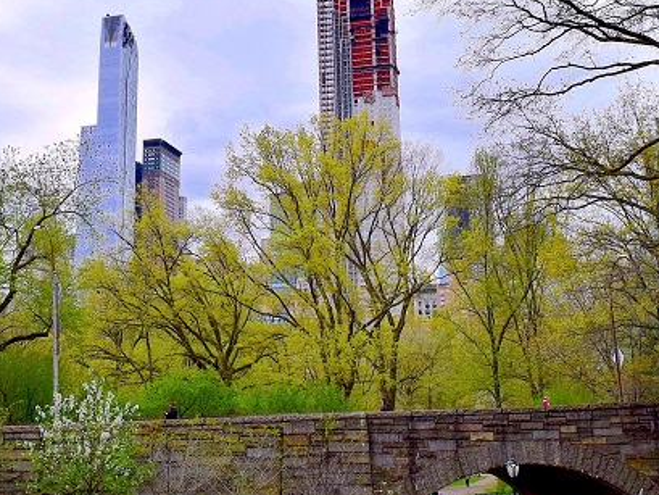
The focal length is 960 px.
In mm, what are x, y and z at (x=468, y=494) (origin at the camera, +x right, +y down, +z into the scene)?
(7359, 13270, 54606)

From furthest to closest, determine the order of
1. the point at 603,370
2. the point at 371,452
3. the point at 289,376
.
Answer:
the point at 603,370 > the point at 289,376 > the point at 371,452

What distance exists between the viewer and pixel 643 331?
1259 inches

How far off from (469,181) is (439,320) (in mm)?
4971

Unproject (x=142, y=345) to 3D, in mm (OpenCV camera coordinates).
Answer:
(-6514, 3427, 33424)

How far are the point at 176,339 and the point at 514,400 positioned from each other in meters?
11.6

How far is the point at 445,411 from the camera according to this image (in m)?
23.7

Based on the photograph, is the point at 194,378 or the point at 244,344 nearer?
the point at 194,378

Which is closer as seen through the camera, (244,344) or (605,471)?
(605,471)

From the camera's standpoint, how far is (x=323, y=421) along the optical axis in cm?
2290

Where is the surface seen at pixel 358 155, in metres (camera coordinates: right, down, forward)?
(0.89, -2.89, 30.40)

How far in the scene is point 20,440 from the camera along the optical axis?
21.7 meters

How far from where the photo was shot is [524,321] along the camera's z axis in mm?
32995

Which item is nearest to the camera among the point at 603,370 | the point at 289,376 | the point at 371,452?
the point at 371,452

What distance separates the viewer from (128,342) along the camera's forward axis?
3237 centimetres

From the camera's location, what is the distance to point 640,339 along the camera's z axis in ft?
109

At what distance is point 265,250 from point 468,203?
7.16 meters

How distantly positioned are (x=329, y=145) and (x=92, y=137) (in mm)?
7569

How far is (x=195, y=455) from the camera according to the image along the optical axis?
2130 centimetres

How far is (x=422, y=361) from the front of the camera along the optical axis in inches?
1332

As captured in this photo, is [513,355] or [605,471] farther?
[513,355]

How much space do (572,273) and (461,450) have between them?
26.0ft

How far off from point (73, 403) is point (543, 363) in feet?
51.0
